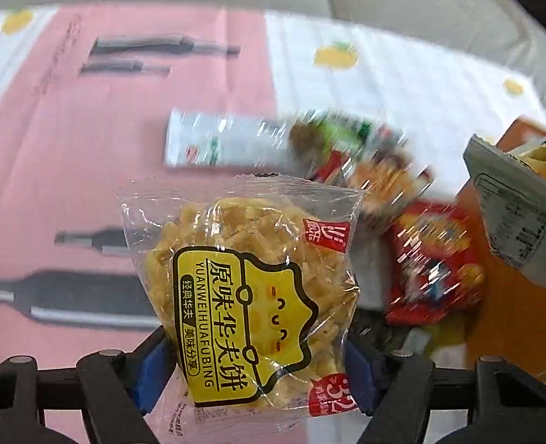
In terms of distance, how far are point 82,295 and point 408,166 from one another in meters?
0.321

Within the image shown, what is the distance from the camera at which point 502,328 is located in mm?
250

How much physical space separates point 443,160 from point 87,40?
17.07 inches

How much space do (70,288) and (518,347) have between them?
30.9 centimetres

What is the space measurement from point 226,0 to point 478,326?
1.729 feet

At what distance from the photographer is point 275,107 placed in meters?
0.405

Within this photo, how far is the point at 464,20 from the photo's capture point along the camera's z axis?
0.668 m

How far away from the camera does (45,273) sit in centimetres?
26.2

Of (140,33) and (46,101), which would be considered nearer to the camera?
(46,101)

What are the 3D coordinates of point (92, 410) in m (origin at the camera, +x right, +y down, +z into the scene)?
(-0.036, 0.037, 0.069)

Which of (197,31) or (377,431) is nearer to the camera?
(377,431)

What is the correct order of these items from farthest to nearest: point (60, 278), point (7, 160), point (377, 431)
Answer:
point (7, 160)
point (60, 278)
point (377, 431)

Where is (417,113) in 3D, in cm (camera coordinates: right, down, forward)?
(17.2, -13.0, 45.4)

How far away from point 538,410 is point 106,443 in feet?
0.271

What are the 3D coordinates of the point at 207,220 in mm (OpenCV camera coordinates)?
(-23, 0, 141)

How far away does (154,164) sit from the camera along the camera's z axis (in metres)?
0.335

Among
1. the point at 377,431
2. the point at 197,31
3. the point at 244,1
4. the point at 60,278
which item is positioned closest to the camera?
the point at 377,431

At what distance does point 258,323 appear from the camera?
130 mm

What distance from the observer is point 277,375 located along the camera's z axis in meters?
0.128

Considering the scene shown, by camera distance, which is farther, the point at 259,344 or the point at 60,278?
the point at 60,278

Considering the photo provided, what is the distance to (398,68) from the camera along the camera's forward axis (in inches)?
19.90

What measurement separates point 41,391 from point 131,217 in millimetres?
76

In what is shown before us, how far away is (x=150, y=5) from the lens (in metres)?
0.489
